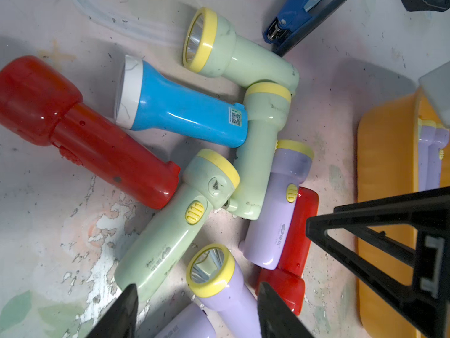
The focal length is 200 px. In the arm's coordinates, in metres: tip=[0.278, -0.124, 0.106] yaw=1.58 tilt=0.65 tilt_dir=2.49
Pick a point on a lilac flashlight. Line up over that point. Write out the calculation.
Lilac flashlight: pixel (215, 277)
Spot straight below the gripper: (164, 247)
Offset right in the picture ≈ 0.040 m
Offset up in the picture ≈ -0.027 m
Picture right, in the arm's axes = (cos(yaw), sin(yaw)) = (cos(1.58), sin(1.58)) = (-0.009, 1.000)
Picture up, in the arm's axes = (-sin(yaw), cos(yaw)) = (-1.000, -0.009)
Move = offset right · picture right + offset up · picture up = 0.040 · (-0.009, 1.000) + (-0.027) · (-1.000, -0.009) = (0.027, 0.040) m
Target = tip + move = (0.278, -0.124) + (0.027, 0.040) = (0.305, -0.084) m
Length of the move = √(0.027² + 0.040²) = 0.048 m
Lined up already (within 0.02 m)? 0.048 ≥ 0.02, so no
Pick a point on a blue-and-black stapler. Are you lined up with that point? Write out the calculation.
Blue-and-black stapler: pixel (303, 12)
Spot straight below the gripper: (164, 247)
Offset right in the picture ≈ 0.159 m
Offset up in the picture ≈ 0.220 m
Picture right, in the arm's axes = (cos(yaw), sin(yaw)) = (cos(1.58), sin(1.58)) = (-0.009, 1.000)
Picture up, in the arm's axes = (-sin(yaw), cos(yaw)) = (-1.000, -0.009)
Move = offset right · picture right + offset up · picture up = 0.159 · (-0.009, 1.000) + 0.220 · (-1.000, -0.009) = (-0.221, 0.157) m
Target = tip + move = (0.278, -0.124) + (-0.221, 0.157) = (0.057, 0.033) m
Length of the move = √((-0.221)² + 0.157²) = 0.271 m
Lined up (within 0.02 m)? 0.271 ≥ 0.02, so no
